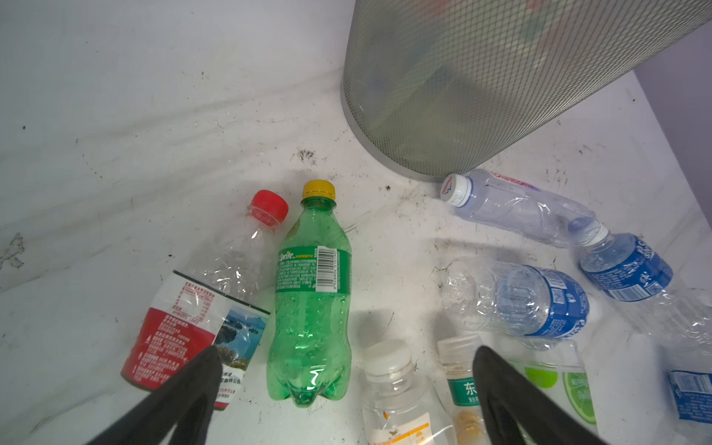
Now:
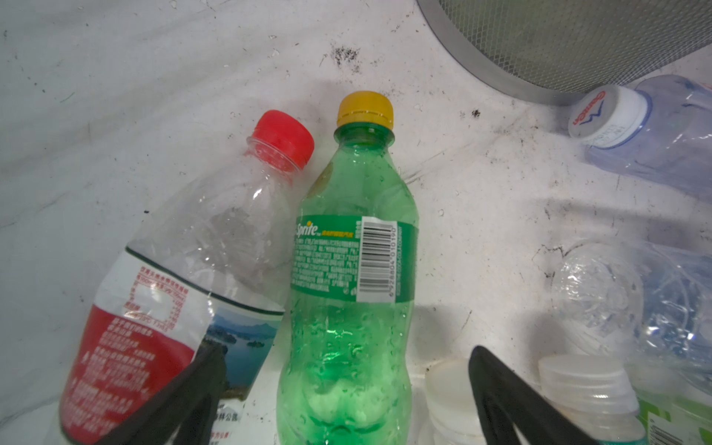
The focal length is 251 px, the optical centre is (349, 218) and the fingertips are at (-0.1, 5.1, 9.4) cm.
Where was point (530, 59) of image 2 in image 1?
[412, 160]
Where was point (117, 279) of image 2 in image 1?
[168, 291]
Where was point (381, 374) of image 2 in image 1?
[332, 337]
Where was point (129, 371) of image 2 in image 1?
[176, 346]
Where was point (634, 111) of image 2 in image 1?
[465, 187]
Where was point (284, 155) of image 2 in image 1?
[271, 215]
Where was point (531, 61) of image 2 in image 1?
[412, 160]
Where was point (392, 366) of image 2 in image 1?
[339, 334]
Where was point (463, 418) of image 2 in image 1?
[383, 366]
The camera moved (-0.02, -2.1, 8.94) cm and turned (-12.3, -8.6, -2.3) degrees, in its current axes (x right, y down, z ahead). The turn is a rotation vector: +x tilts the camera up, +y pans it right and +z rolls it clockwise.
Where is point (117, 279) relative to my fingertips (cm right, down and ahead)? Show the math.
In image 1: (168, 291)
Lens distortion: small
With the camera's turn undone = (168, 291) rotated by (12.3, 8.6, 2.3) degrees = (223, 226)
Shift in x = 223 - 117 = 106 px
Pixels from centre = 223 - 349 = -126 px
Depth = (focal length * move right - pixels from centre * move ahead) / shift = (251 * (-0.02) - (-126) * 8.94) / 106 = (-5.02 - (-1126.44)) / 106 = 1121.42 / 106 = 10.6 cm
Right of the camera ~ -9.8 cm
Down from the camera ~ 2.4 cm
From the fingertips = (right, down, depth) - fingertips = (-9.8, 2.4, 10.6) - (-0.1, 5.1, 9.4) = (-9.7, -2.7, 1.2) cm
Between the fingers? no
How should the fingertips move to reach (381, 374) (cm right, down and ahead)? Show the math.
In image 1: (332, 337)
Lens distortion: small
With the camera's turn undone = (332, 337) rotated by (12.3, 8.6, 2.3) degrees = (366, 276)
Shift in y = 276 - 374 = -98 px
Pixels from centre = 276 - 218 = 58 px
Depth = (focal length * move down - pixels from centre * move ahead) / shift = (251 * (-2.1) - 58 * 8.94) / (-98) = (-527.1 - 518.52) / (-98) = -1045.62 / (-98) = 10.7 cm
Right of the camera ~ 1.4 cm
Down from the camera ~ 6.2 cm
From the fingertips = (right, down, depth) - fingertips = (1.4, 6.2, 10.7) - (-0.1, 5.1, 9.4) = (1.5, 1.1, 1.3) cm
Between the fingers? maybe
